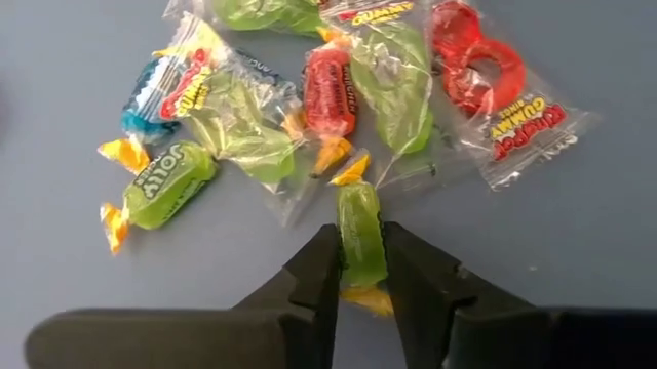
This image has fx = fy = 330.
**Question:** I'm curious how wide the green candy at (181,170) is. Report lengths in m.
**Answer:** 0.017 m

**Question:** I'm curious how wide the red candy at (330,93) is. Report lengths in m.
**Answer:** 0.017 m

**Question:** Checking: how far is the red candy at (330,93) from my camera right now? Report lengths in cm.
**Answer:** 10.9 cm

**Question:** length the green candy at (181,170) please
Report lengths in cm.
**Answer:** 3.4 cm

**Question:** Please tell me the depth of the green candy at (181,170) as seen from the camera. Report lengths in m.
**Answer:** 0.112 m

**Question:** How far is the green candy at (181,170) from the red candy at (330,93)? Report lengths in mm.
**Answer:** 56 mm

